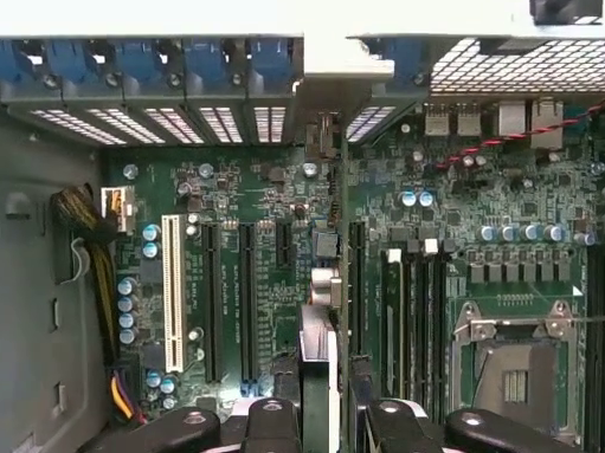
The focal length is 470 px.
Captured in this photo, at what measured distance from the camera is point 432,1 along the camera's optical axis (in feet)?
0.387

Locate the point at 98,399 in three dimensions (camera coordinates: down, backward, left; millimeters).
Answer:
(94, -249, 111)

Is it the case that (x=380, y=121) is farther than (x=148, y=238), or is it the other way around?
(x=148, y=238)

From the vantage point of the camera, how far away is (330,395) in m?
0.130

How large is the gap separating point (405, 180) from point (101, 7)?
0.632 ft

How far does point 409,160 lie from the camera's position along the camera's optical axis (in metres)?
0.268

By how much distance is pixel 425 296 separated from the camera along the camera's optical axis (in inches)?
10.54

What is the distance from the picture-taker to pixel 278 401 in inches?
4.42

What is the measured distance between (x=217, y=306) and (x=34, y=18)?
0.586 feet

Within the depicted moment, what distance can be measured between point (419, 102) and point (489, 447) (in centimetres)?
11.6

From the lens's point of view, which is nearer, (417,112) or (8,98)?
(8,98)

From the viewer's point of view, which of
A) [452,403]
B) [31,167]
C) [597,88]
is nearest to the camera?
[31,167]

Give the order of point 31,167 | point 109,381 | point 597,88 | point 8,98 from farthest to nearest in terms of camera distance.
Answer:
point 109,381 > point 597,88 > point 31,167 > point 8,98

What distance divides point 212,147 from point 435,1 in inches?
6.63

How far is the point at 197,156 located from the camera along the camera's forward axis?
0.862 ft

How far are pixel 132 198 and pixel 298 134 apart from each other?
10.0 centimetres

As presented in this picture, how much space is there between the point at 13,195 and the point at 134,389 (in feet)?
0.435

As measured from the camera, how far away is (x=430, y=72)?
16.0cm

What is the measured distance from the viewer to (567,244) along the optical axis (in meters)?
0.277

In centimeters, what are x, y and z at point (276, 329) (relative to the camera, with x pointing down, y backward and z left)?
(5.9, -26.7, 1.5)

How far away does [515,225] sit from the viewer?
274 millimetres

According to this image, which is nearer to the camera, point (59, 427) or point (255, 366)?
point (59, 427)

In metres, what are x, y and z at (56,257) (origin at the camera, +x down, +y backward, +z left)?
(0.014, -0.206, 0.111)
